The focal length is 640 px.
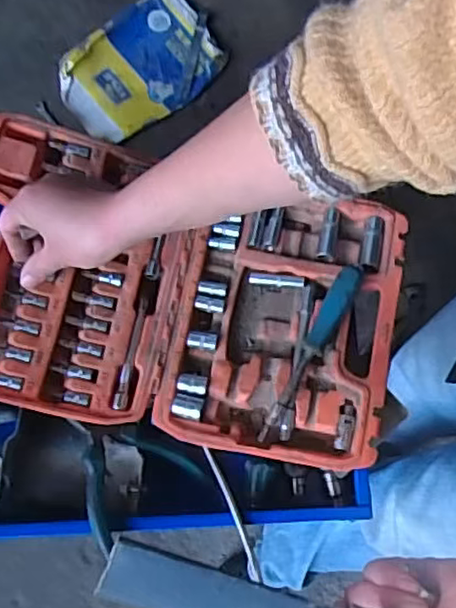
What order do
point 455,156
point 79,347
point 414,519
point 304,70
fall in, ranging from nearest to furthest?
point 455,156, point 304,70, point 79,347, point 414,519

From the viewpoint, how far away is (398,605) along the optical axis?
34.5 cm

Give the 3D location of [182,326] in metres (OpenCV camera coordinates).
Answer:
(-0.039, 0.020, 0.551)

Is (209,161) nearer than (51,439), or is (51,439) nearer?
(209,161)

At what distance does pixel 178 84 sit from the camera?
1.336m

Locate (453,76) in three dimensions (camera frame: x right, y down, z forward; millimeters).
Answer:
(97, -97, 276)

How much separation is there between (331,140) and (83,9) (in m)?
1.159

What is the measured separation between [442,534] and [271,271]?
1.156 feet

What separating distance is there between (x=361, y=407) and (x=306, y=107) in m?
0.280

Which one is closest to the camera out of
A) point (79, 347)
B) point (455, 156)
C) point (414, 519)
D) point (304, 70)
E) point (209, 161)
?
point (455, 156)

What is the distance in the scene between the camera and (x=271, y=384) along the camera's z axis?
0.549 meters

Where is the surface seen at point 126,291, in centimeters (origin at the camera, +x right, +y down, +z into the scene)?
(-8.8, -1.0, 55.5)

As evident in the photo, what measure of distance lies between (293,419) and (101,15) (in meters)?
1.081

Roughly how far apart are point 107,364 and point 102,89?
92.4 centimetres

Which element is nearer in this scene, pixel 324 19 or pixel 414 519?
pixel 324 19

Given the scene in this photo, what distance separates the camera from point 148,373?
53.8 cm

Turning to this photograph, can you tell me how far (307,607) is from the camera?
14.12 inches

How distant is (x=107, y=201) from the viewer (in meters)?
0.452

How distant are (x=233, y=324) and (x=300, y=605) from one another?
26.4 centimetres

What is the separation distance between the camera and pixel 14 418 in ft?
1.735

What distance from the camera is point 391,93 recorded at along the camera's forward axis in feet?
0.989

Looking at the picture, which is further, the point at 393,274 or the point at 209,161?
the point at 393,274

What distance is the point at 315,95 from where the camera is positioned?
33.4 centimetres
